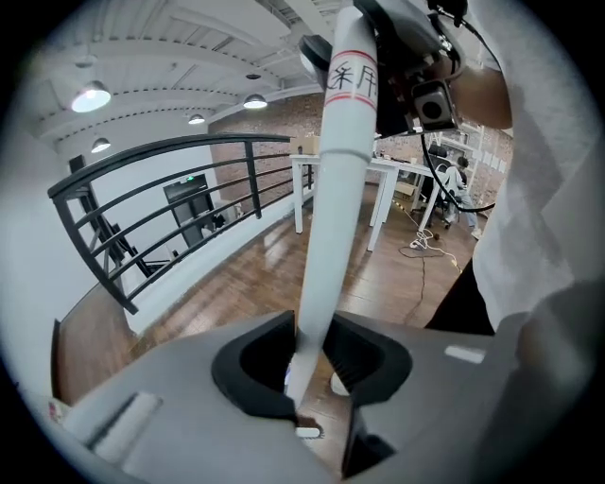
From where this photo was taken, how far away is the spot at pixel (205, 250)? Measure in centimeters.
Close to 108.9 cm.
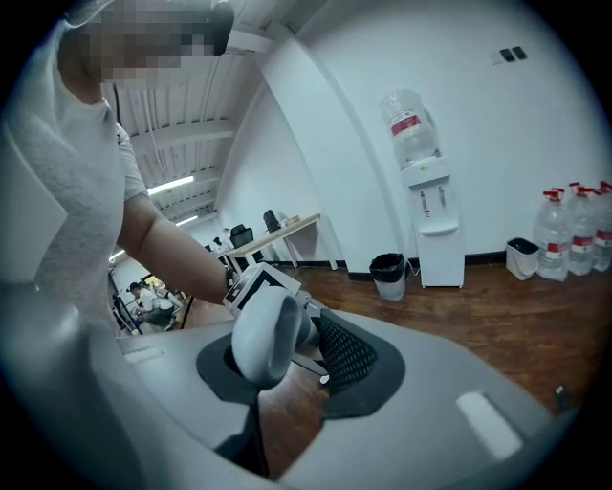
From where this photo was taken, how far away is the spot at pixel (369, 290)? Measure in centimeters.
Close to 114.9 cm.
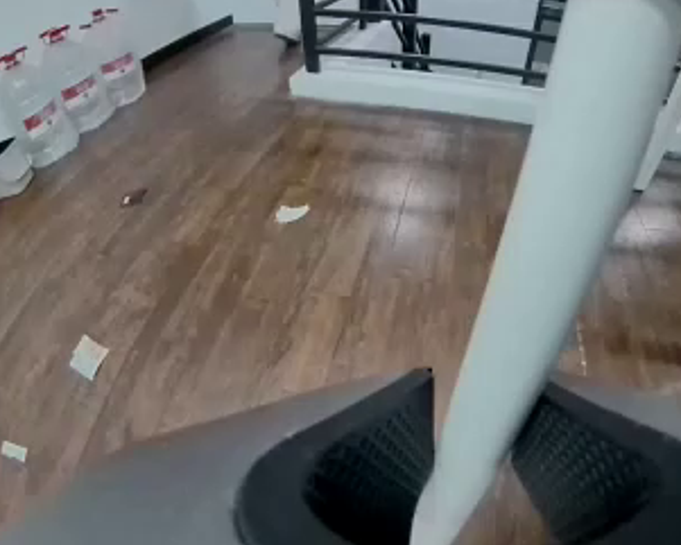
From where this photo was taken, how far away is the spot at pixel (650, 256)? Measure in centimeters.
Close to 76.1 cm.
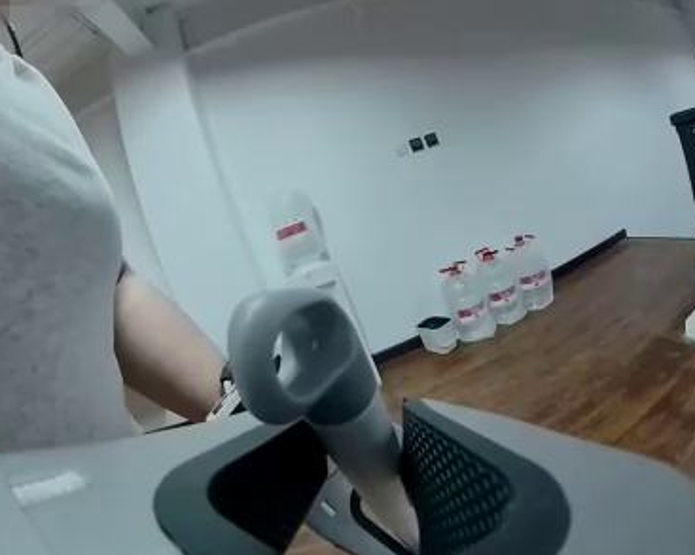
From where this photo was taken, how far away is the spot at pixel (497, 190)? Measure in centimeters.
Close to 193.6 cm.
